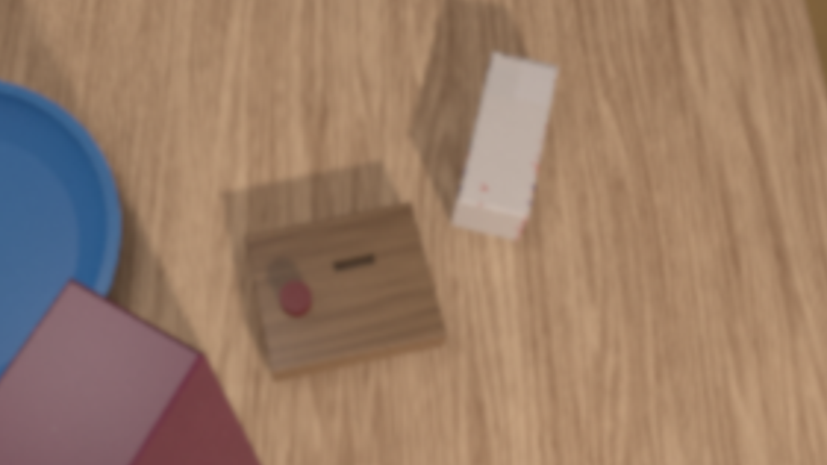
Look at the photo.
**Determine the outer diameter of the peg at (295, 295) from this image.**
0.5in

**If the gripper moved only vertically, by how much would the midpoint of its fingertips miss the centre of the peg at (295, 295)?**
3.9in

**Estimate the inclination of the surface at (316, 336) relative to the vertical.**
90°

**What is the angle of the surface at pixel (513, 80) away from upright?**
90°

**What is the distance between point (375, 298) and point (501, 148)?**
2.9in

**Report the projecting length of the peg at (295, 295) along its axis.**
0.3in

